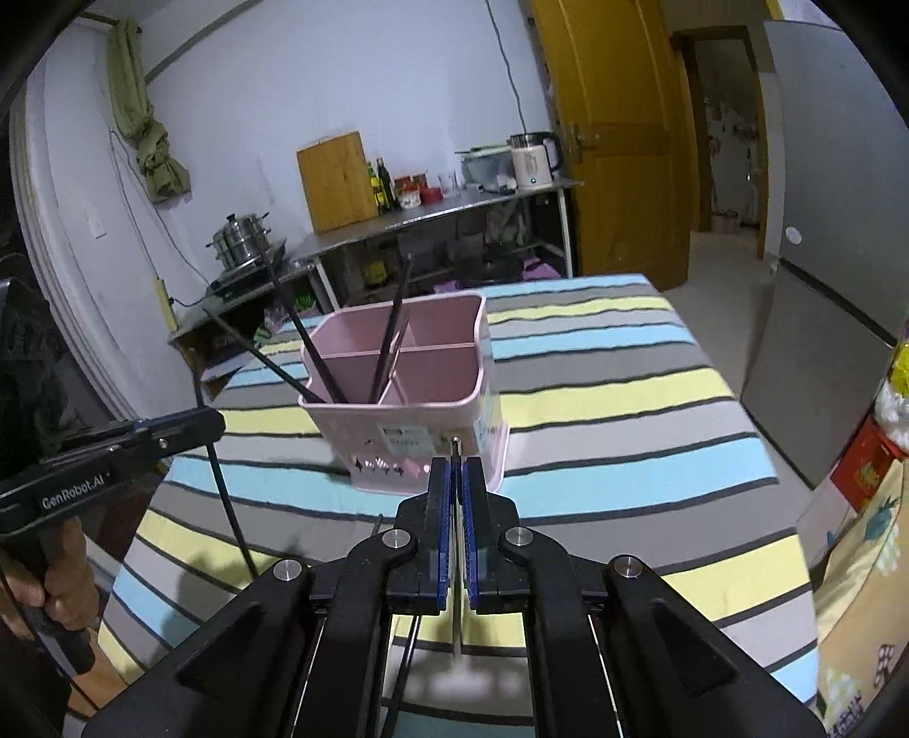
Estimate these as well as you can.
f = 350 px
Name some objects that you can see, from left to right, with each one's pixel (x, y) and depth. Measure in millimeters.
1. stainless steel pot: [234, 244], 1131 mm
2. wooden cutting board: [337, 186], 1350 mm
3. plastic container: [441, 388], 265 mm
4. plastic container: [483, 166], 1319 mm
5. electric kettle: [534, 166], 1130 mm
6. striped tablecloth: [625, 437], 282 mm

